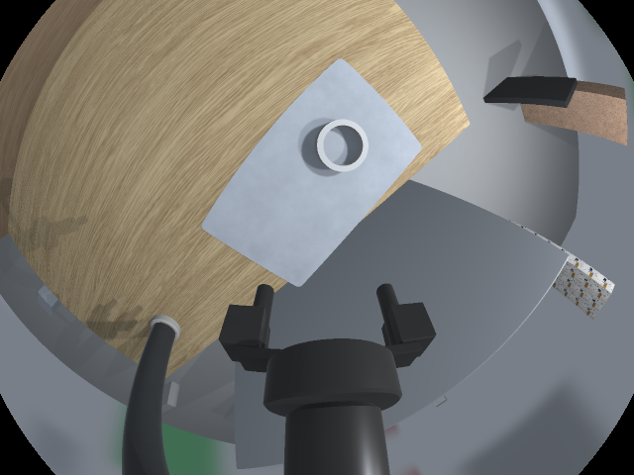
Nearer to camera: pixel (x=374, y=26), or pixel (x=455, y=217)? Pixel (x=374, y=26), I think.
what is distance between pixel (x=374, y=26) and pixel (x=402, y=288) roughly 0.75 m
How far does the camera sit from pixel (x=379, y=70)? It's 0.34 m away.
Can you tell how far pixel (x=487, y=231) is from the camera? It's 0.58 m away.
